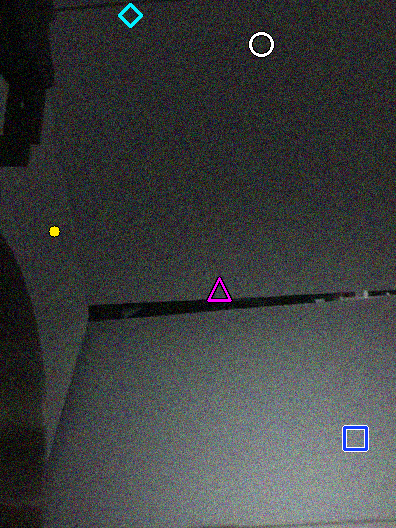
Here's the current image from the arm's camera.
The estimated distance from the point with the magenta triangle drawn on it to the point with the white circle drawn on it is 341 millimeters.
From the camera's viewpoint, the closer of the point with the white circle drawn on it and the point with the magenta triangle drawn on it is the point with the white circle drawn on it.
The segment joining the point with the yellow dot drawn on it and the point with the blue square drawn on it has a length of 423 millimeters.
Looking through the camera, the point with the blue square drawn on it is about 739 millimeters away.
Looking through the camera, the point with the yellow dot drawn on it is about 848 millimeters away.
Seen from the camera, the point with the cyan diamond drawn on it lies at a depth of 820 millimeters.
